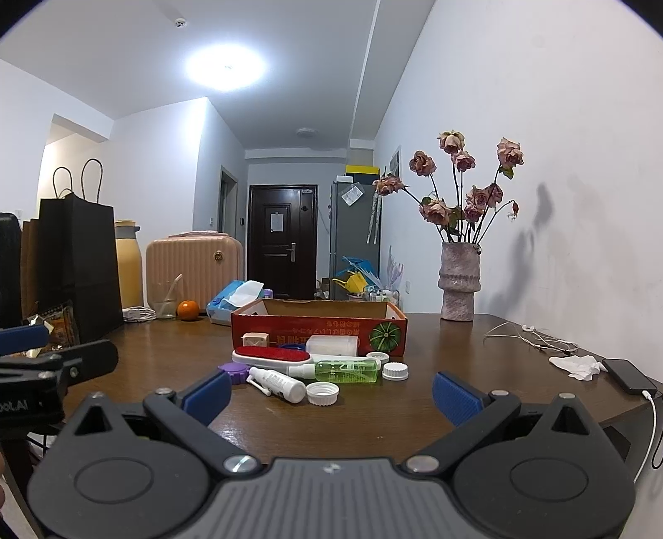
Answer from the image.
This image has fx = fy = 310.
At what distance from the camera does the point at <321, 57> appear in centimeters? Tell me briefly.
Somewhere near 234.6 centimeters.
Estimate the camera's range to the white spray bottle @ <278, 384>. Answer in centimeters. Answer in a sentence.
The white spray bottle @ <278, 384> sits about 36.5 centimeters away.
Please tell me the depth of the red cardboard box @ <319, 327> as seen from the camera. Answer in centimeters. Answer in a sentence.
It's 55.6 centimeters away.
If I'm looking through this camera, how far away is the white container @ <332, 345> in centimeters? Tell me briefly.
Approximately 50.0 centimeters.
From the camera's point of view, which is nearer: the point at <592, 373> or the tissue @ <576, 365>? Answer in a sentence.
That would be the point at <592, 373>.
quick q: the beige cube @ <256, 340> farther from cam than the red-and-white brush @ <272, 357>? Write 1 for yes and 0 for no.
1
Give me the depth of the green bottle @ <346, 370>. Answer in centimeters. Tell me briefly.
Roughly 41.9 centimeters from the viewpoint.
Range to the point at <340, 140> in centimeters? Tell me briefly.
Close to 451.1 centimeters.
